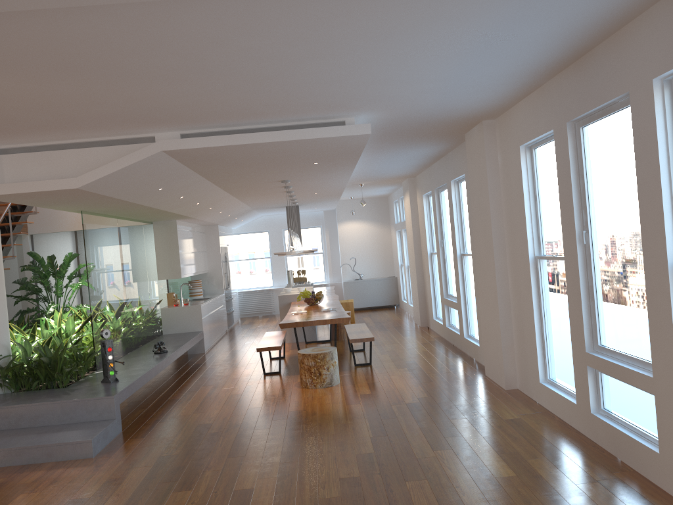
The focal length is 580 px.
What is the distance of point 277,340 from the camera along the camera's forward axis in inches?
312

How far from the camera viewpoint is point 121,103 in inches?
160

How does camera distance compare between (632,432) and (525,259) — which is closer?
(632,432)

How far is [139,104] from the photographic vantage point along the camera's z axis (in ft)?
13.5

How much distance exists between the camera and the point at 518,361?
5.77m

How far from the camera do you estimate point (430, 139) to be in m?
6.67

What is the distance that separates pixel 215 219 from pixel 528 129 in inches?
292

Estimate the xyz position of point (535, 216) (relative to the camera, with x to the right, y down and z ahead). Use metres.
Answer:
(1.78, -0.33, 5.21)

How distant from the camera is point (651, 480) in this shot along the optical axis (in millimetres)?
3519

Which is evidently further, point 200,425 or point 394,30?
point 200,425

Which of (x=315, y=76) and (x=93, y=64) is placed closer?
(x=93, y=64)

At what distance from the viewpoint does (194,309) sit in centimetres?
979

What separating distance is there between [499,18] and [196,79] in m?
1.85

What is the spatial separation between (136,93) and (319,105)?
1413 millimetres

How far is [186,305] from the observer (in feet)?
32.7

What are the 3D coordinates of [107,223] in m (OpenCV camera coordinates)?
(-3.00, -0.37, 7.63)

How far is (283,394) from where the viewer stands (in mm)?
6453

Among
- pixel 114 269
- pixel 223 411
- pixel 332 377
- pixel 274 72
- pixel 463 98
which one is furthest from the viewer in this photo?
pixel 114 269

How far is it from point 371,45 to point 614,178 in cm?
182

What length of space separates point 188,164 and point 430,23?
11.0 feet

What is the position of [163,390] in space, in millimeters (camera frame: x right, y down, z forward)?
(-2144, 1705, 7217)

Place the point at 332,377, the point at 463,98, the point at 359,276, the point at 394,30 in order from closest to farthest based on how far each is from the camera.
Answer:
the point at 394,30, the point at 463,98, the point at 332,377, the point at 359,276

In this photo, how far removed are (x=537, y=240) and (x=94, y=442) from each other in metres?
4.22
